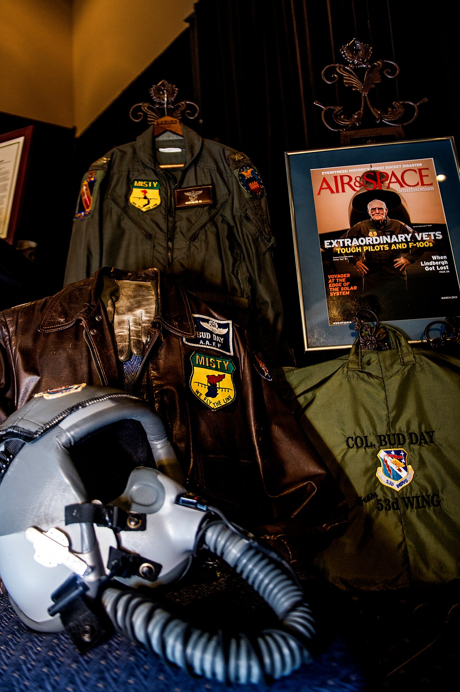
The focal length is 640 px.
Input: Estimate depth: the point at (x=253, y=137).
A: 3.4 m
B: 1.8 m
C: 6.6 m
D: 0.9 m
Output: B
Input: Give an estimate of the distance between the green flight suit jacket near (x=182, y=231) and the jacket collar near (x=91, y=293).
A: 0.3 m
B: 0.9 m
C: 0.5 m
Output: C
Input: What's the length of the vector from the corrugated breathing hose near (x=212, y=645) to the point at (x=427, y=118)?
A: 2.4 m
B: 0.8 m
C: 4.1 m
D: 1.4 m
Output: D
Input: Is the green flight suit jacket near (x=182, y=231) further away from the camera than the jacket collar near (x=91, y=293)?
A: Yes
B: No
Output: A
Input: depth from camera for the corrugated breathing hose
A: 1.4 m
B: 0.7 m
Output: B
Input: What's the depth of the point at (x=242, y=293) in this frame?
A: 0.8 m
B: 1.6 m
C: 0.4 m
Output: B
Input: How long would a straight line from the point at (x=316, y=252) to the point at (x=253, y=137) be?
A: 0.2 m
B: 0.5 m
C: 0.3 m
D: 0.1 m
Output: B
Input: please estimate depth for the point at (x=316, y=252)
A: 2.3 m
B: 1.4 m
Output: B
